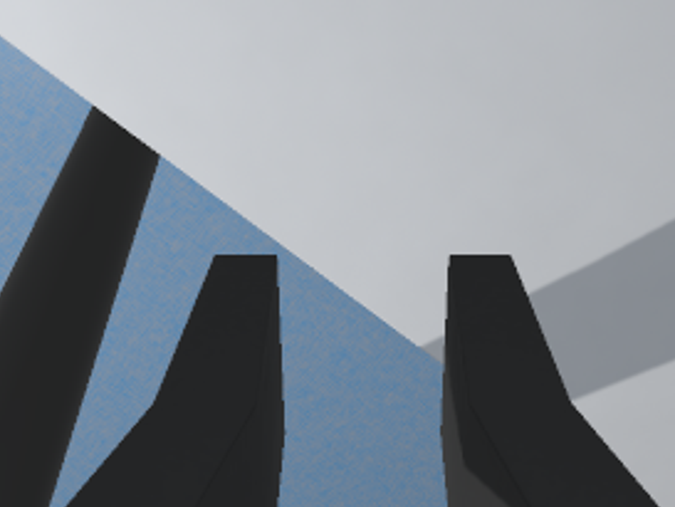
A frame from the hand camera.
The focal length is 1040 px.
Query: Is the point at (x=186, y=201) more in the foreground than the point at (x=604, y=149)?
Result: No.
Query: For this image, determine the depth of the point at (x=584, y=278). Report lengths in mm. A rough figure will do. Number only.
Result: 555
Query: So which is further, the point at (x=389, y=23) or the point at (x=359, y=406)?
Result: point at (x=359, y=406)
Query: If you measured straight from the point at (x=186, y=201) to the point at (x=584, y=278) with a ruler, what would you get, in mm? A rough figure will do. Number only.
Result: 818
